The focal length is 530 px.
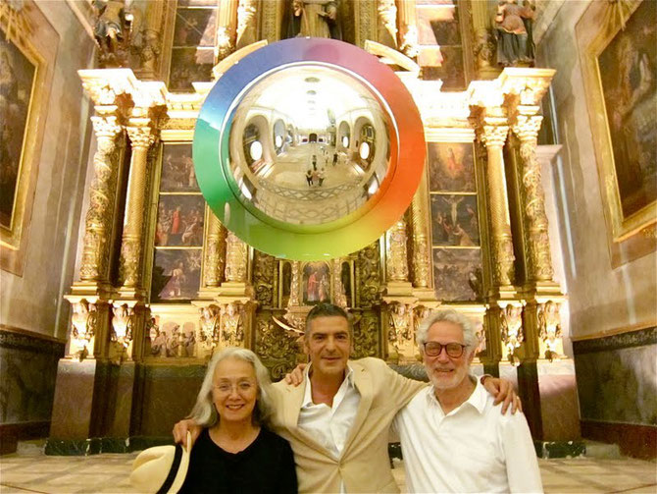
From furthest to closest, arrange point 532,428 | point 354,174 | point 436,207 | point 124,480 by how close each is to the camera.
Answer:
point 436,207 > point 532,428 > point 124,480 > point 354,174

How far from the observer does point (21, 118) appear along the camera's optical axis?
8180 millimetres

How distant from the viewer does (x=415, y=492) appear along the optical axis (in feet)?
7.26

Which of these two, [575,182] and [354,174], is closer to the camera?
[354,174]

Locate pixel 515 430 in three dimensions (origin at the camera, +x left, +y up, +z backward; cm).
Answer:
(-73, -72, -209)

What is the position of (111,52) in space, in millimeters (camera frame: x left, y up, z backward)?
(3636, 3250, -8930)

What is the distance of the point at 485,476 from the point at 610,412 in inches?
269

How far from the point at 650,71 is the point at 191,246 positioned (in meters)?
7.11

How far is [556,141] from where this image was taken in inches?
395

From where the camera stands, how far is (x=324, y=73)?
1.80 m

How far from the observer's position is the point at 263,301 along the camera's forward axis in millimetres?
8641

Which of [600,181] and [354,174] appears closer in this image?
[354,174]

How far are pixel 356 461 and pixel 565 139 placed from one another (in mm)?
8939

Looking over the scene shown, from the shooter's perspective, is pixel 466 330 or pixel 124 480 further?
pixel 124 480

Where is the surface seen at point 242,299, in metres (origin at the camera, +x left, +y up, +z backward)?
(1.27, -0.77, -7.89)

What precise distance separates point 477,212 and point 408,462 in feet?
23.3

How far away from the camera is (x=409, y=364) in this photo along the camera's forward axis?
757 centimetres

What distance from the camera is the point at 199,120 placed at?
6.04ft

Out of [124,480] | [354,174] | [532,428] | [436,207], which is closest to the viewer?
[354,174]

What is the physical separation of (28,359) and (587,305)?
347 inches

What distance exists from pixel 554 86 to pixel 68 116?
29.4ft

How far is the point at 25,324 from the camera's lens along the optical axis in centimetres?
798

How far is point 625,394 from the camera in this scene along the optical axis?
742 centimetres
